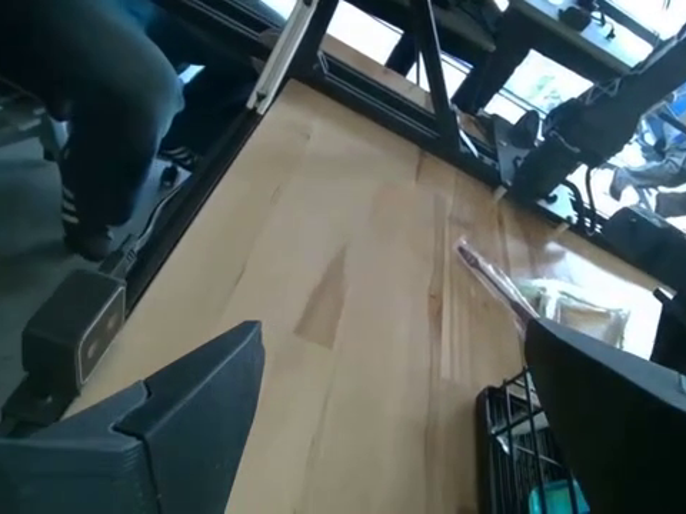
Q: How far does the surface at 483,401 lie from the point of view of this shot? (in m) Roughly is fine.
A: Estimated at 0.36 m.
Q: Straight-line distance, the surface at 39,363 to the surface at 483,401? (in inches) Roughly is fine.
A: Around 12 in, point to point.
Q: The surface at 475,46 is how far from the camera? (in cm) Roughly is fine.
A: 85 cm from the camera.
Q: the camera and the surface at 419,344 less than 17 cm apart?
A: No
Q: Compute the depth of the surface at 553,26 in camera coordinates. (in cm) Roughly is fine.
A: That's 83 cm.
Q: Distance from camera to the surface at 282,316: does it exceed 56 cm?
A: No
